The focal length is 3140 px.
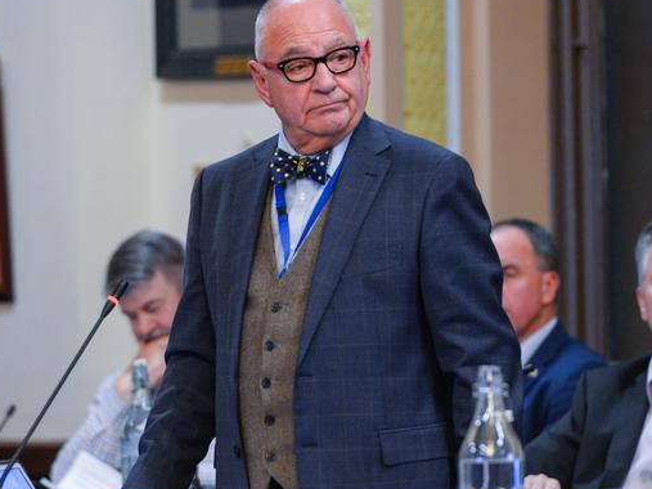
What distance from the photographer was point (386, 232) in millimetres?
5371

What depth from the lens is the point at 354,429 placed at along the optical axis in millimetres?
5262

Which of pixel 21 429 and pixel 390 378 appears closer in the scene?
pixel 390 378

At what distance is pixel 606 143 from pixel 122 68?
2.34m

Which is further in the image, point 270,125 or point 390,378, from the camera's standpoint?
point 270,125

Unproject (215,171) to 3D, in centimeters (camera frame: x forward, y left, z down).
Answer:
(595, 21, -14)

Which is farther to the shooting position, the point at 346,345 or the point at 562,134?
the point at 562,134

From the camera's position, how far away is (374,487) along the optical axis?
207 inches

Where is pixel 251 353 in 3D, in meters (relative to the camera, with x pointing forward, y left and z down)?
(5.47, 0.13, 0.19)

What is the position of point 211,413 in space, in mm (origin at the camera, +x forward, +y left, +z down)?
(5799, 212, 313)

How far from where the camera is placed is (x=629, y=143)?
10450 millimetres

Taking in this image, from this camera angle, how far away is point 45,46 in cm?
1196

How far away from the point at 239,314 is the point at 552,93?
5181 millimetres

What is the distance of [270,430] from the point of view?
538 cm

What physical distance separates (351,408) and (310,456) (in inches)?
4.2

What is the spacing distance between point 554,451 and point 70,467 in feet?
7.23

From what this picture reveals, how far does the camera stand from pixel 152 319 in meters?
9.90

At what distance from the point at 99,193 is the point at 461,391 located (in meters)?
6.95

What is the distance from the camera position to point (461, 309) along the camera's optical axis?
204 inches

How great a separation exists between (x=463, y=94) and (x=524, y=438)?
2.10 metres

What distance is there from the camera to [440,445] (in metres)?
5.26
